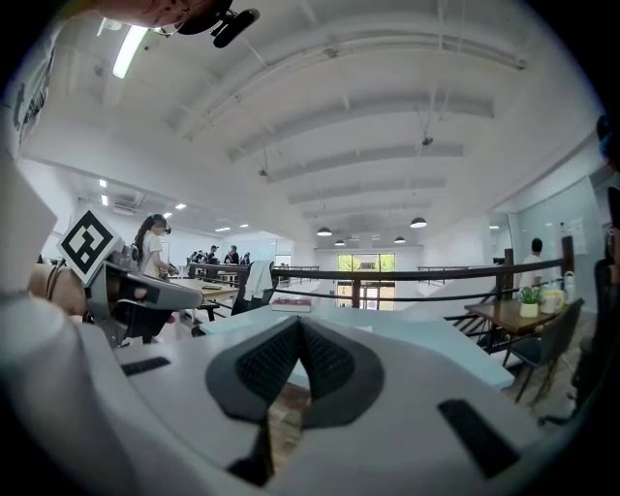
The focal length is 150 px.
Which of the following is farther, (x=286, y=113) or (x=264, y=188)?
(x=264, y=188)

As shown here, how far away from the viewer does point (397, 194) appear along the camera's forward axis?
4.722 metres

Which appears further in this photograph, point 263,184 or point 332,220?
point 332,220

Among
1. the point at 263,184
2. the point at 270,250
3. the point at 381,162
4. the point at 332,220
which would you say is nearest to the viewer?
the point at 381,162

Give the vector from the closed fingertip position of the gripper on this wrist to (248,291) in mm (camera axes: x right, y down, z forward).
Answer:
(-575, 407, 1352)

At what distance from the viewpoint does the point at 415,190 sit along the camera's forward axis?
4228 mm

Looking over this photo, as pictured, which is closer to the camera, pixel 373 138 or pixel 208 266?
pixel 208 266

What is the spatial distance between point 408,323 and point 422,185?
5.364 meters

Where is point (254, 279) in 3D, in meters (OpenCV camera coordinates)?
(-0.525, 0.340, 1.496)

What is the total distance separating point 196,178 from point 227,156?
108.4 cm

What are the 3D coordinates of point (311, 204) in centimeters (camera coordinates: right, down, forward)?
(32.7, -182.3, 611.2)

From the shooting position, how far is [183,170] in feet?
7.520

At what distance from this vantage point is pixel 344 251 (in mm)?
6476

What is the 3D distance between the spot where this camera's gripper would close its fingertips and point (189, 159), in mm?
3790

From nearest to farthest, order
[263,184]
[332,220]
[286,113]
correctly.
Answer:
[286,113] < [263,184] < [332,220]

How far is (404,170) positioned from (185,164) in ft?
18.652

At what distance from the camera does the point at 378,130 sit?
2.500 meters

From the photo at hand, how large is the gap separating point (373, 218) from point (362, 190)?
6.711ft

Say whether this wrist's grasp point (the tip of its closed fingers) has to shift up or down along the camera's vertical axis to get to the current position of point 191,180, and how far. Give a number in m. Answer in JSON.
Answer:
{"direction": "up", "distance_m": 1.470}

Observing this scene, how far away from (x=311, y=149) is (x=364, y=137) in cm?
132.9

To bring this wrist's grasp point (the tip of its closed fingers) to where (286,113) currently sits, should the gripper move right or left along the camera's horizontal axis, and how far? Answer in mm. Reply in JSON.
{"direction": "left", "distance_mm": 321}

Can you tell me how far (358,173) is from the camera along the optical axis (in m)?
4.151

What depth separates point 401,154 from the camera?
296.6 centimetres

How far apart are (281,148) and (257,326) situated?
3.895 m

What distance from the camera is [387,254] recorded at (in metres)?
6.041

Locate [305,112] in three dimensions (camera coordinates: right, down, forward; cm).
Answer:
(3.6, -252.0, 217.2)

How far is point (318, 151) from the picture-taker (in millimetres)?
3384
